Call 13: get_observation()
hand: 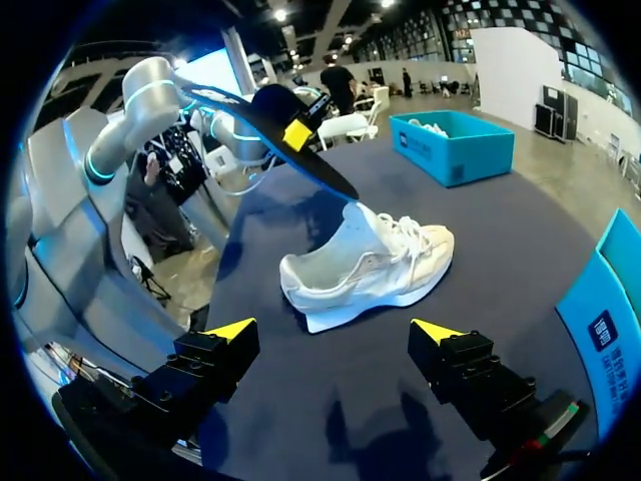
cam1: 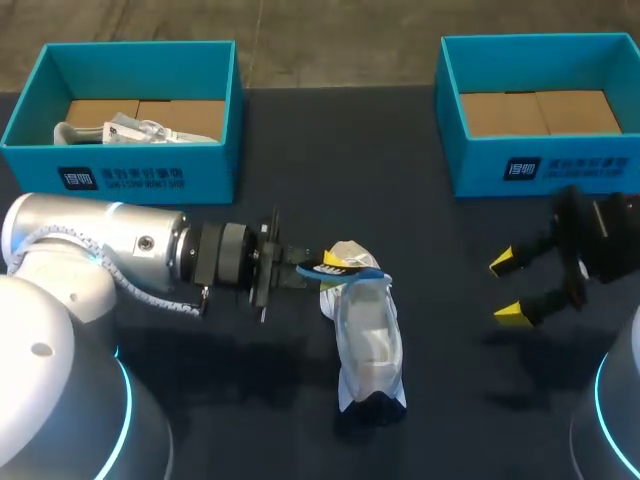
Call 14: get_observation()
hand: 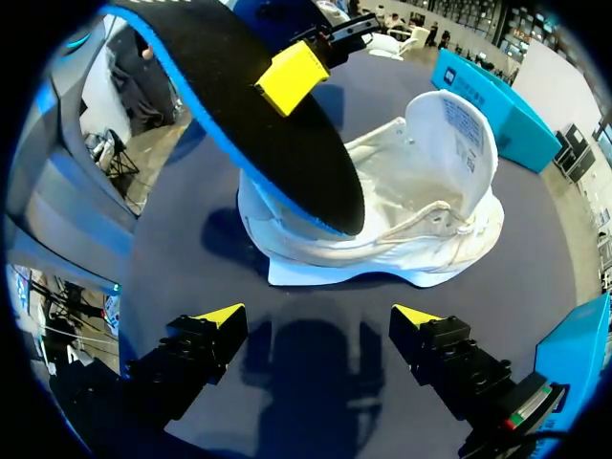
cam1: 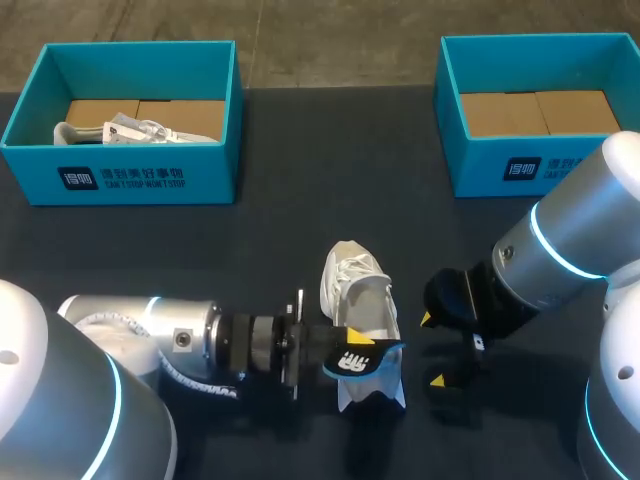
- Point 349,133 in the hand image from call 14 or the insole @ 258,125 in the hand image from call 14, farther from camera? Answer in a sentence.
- Of point 349,133 in the hand image from call 14 and the insole @ 258,125 in the hand image from call 14, the one sitting further away is point 349,133 in the hand image from call 14.
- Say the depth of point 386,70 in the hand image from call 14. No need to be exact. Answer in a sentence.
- From the lens, point 386,70 in the hand image from call 14 is about 445 millimeters away.
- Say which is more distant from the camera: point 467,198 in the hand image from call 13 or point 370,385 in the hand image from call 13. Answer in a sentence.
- Comparing point 370,385 in the hand image from call 13 and point 467,198 in the hand image from call 13, the more distant object is point 467,198 in the hand image from call 13.
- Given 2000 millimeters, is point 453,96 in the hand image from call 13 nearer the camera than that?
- nope
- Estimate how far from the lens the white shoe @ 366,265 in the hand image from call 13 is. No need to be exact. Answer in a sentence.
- The camera is separated from the white shoe @ 366,265 in the hand image from call 13 by 250 millimeters.
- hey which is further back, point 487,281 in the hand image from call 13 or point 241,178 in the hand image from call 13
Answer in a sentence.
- Of point 487,281 in the hand image from call 13 and point 241,178 in the hand image from call 13, the one farther from the camera is point 241,178 in the hand image from call 13.
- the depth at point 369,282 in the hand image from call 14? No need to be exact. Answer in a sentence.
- Seen from the camera, point 369,282 in the hand image from call 14 lies at a depth of 192 millimeters.
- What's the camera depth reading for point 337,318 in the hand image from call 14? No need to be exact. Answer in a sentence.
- Point 337,318 in the hand image from call 14 lies at roughly 177 millimeters from the camera.
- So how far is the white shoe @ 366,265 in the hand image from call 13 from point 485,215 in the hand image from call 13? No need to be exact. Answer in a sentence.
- Measured in 3D, the distance from the white shoe @ 366,265 in the hand image from call 13 to point 485,215 in the hand image from call 13 is 351 millimeters.
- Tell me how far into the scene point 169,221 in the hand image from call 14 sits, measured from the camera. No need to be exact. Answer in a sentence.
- The distance from the camera to point 169,221 in the hand image from call 14 is 219 millimeters.
